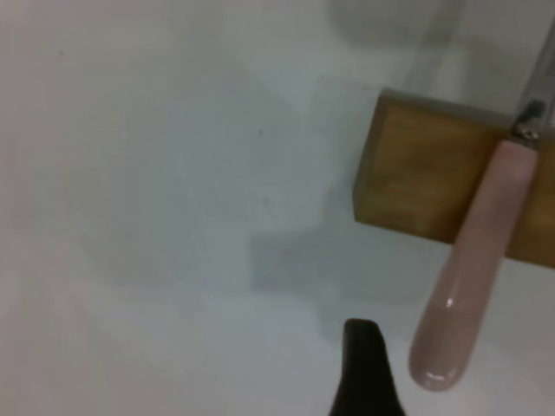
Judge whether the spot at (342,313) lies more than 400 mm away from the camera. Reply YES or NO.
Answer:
NO
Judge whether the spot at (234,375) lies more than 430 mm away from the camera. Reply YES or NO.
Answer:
NO
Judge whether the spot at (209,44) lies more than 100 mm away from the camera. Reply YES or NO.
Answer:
YES
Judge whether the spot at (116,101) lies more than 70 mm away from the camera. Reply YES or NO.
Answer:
YES
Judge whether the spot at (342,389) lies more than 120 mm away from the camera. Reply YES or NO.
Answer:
NO
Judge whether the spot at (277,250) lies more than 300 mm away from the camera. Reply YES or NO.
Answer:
NO
